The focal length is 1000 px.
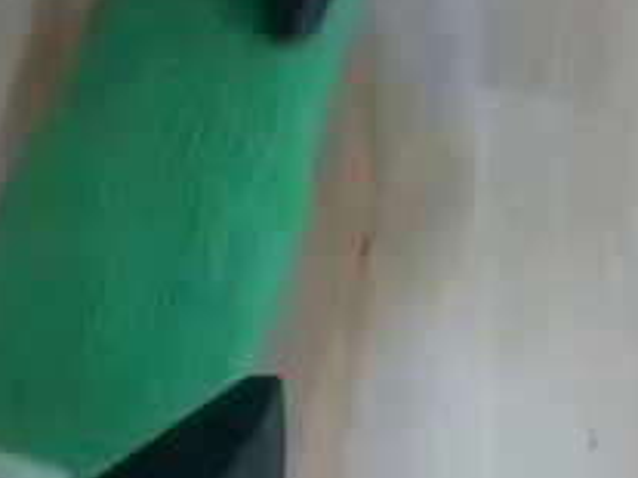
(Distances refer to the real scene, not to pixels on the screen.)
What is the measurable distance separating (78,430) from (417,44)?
11.0cm

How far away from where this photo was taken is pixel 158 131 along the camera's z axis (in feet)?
0.478

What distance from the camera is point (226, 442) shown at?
88 mm

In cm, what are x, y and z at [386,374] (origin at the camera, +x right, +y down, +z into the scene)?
(1.2, 2.3, 17.0)

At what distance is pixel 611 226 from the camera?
0.602 feet

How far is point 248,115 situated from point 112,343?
1.57 inches

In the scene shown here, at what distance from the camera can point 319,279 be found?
17.8 cm

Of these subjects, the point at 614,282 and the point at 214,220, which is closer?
the point at 214,220

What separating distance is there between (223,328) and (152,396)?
1.4 cm

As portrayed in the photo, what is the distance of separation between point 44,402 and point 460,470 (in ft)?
0.230

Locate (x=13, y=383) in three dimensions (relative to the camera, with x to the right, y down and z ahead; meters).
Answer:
(-0.038, 0.018, 0.129)

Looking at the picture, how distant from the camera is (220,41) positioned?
0.154m

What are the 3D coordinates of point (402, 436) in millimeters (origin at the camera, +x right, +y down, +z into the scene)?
(14, 33, 166)

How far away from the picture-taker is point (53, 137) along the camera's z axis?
148mm

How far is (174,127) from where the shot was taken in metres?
0.146

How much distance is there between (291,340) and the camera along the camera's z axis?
0.173 metres

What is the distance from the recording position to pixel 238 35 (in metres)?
0.154

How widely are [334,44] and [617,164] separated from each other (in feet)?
0.207

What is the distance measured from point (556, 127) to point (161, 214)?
8.8cm
